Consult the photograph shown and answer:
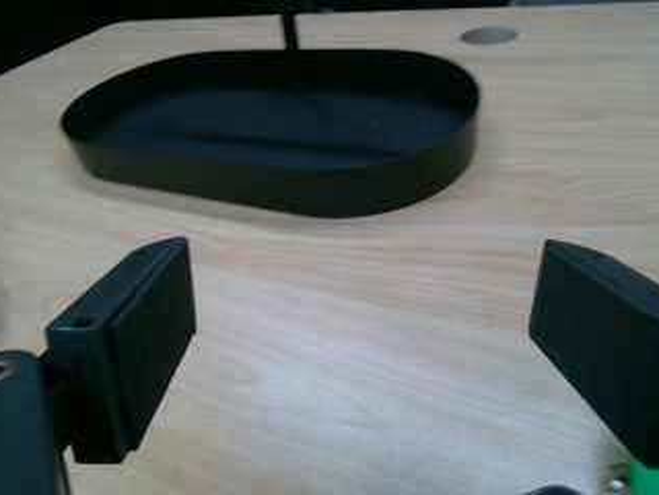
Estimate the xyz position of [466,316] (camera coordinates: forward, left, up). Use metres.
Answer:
(0.176, -0.054, -0.027)

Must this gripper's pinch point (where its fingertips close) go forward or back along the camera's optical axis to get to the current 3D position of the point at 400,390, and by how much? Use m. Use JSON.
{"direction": "forward", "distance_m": 0.043}

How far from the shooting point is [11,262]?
0.793 feet

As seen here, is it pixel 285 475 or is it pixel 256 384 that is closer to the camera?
pixel 285 475

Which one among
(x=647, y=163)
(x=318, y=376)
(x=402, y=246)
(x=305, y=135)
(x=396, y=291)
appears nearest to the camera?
(x=318, y=376)

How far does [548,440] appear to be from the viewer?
0.448 ft

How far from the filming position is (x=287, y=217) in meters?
0.24

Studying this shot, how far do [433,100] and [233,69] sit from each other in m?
0.17

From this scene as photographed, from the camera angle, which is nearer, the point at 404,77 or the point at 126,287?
the point at 126,287

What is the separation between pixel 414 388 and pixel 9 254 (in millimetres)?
234

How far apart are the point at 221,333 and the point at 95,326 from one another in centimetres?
12.5

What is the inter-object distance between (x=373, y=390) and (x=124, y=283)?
0.10 meters

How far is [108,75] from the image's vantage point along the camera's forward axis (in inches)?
18.04

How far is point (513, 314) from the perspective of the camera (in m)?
0.17

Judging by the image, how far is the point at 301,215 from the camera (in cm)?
23.8

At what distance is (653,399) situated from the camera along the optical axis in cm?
6.8

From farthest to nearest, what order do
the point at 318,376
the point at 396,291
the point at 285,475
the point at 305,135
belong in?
1. the point at 305,135
2. the point at 396,291
3. the point at 318,376
4. the point at 285,475

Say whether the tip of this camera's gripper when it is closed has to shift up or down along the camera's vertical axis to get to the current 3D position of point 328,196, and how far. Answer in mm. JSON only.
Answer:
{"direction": "up", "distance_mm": 32}

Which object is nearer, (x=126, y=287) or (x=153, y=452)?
(x=126, y=287)

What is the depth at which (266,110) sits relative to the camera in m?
0.34

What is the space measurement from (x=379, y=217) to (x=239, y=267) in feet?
0.24

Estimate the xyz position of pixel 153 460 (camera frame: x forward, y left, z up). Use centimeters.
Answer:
(14.8, 5.9, -7.1)

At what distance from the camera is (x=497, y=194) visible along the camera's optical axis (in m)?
0.23

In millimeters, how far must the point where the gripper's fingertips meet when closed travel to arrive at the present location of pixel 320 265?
97

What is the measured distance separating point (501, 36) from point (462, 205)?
0.830ft

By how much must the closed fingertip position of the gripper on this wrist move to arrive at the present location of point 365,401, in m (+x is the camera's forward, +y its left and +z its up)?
(0.042, -0.005, -0.046)

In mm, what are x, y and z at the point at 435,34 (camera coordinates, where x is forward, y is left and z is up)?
(423, -100, 202)
